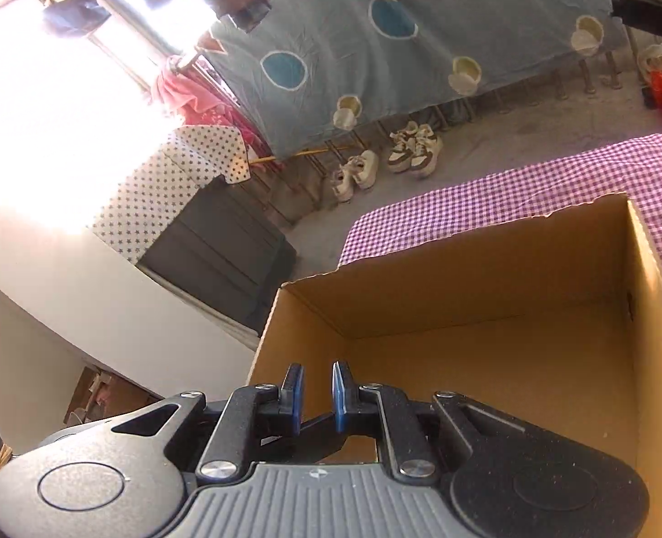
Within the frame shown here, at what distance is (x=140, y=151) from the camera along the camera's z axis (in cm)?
92.2

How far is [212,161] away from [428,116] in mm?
905

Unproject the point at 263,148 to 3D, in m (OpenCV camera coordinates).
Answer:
(-0.342, -0.632, 1.667)

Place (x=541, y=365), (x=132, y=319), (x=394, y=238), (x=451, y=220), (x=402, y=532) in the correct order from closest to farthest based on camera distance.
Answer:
(x=402, y=532), (x=541, y=365), (x=451, y=220), (x=394, y=238), (x=132, y=319)

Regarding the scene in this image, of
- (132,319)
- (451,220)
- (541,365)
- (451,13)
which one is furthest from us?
(451,13)

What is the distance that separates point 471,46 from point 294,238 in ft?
3.76

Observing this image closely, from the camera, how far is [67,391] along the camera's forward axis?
985mm

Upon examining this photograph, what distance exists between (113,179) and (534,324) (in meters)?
1.07

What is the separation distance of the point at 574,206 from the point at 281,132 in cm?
156.9

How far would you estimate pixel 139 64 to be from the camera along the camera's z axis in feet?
4.78

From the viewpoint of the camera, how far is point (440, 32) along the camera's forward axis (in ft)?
3.24

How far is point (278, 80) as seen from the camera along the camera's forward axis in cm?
133.7

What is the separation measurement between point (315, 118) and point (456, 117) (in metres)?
0.63

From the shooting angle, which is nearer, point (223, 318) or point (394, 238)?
point (394, 238)

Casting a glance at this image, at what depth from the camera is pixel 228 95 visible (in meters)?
1.49

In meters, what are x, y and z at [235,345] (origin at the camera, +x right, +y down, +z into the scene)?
(-0.302, 0.241, 1.027)

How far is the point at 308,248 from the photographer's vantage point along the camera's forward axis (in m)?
1.45

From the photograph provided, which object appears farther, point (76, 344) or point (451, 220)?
point (76, 344)

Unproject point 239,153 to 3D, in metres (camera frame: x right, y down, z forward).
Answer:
(-0.340, -0.440, 1.196)

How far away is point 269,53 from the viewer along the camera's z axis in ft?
4.06

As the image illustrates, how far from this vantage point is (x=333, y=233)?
1.39 metres

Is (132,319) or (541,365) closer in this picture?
(541,365)

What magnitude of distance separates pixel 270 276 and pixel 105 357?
0.70 m
